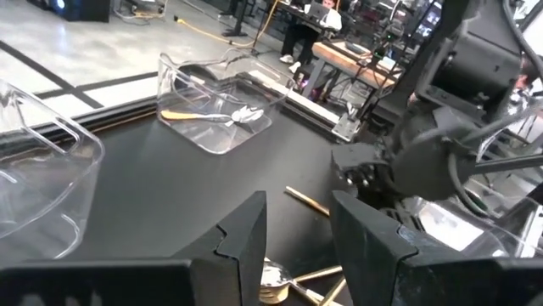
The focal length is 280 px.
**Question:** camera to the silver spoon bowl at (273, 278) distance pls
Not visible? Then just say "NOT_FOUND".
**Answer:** 29.6 cm

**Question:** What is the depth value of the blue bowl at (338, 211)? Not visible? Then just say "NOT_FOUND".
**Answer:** NOT_FOUND

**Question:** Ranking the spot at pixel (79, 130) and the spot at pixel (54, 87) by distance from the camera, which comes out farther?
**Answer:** The spot at pixel (54, 87)

